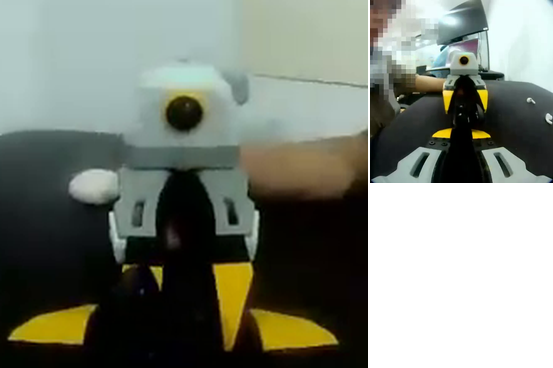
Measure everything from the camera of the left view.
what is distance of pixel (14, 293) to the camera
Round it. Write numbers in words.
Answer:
nineteen centimetres
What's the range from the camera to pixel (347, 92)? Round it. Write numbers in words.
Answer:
seventy-four centimetres
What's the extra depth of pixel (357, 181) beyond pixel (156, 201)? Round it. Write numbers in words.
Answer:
thirteen centimetres
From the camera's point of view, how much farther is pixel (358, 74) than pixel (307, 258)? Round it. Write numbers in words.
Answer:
forty-seven centimetres
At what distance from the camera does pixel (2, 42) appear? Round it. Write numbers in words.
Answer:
seventy centimetres
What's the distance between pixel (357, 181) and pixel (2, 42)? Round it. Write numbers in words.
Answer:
seventy-eight centimetres
